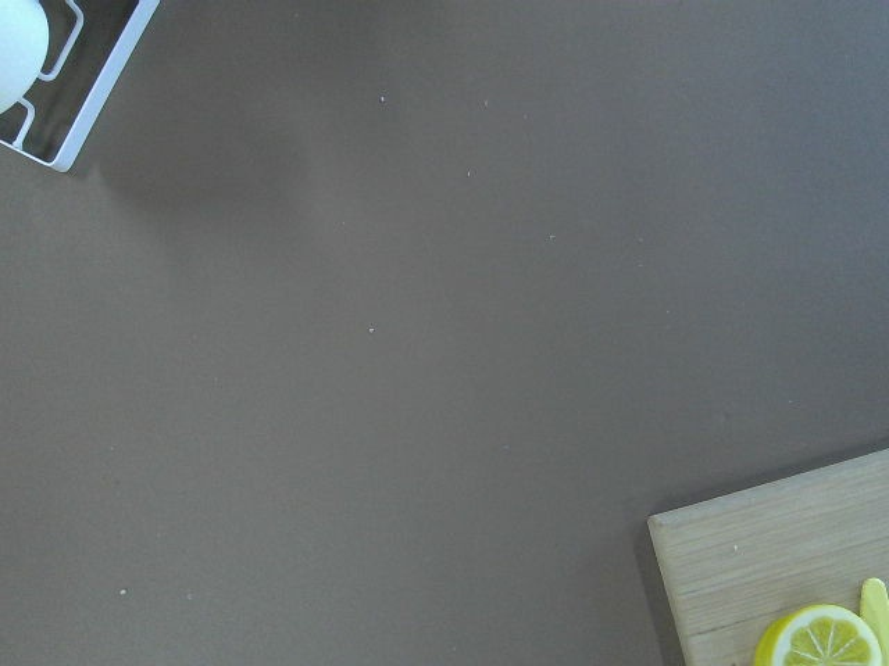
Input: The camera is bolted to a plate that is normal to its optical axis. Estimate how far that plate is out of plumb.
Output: Approx. 88°
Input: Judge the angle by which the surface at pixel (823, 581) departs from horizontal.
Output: Approx. 2°
